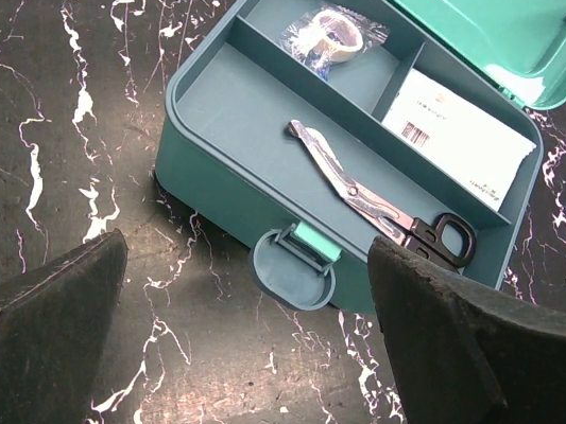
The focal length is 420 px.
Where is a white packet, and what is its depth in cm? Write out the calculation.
Position in the image: (459, 137)
Endpoints: (394, 100), (513, 176)
Apparent span = √((513 − 394)² + (176 − 100)²) = 141 px
Real span ≈ 9.1 cm
Distance = focal length × real span / apparent span = 420 × 9.1 / 141 = 27.1 cm
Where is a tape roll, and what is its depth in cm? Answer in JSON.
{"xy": [333, 31], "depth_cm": 25.4}
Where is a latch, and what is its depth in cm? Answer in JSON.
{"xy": [291, 266], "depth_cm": 22.1}
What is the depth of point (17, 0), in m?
0.324
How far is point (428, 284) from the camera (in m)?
0.098
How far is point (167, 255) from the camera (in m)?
0.311
